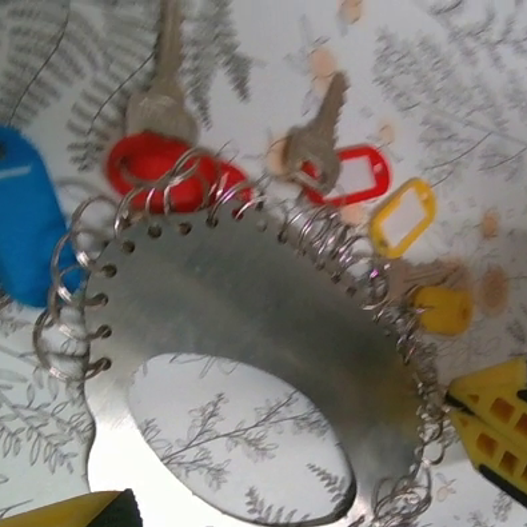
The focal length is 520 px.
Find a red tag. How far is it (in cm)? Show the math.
Pixel: (364, 176)
Opposite edges: (339, 149), (353, 203)
Span in pixels = √((353 − 339)² + (203 − 149)²) = 56 px
True span ≈ 2.3 cm
Depth = focal length × true span / span in pixels = 520 × 2.3 / 56 = 21.4 cm
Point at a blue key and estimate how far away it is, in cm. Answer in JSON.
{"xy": [6, 186], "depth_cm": 13.6}
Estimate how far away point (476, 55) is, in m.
0.275
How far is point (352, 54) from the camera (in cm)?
21.8
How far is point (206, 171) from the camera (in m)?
0.176
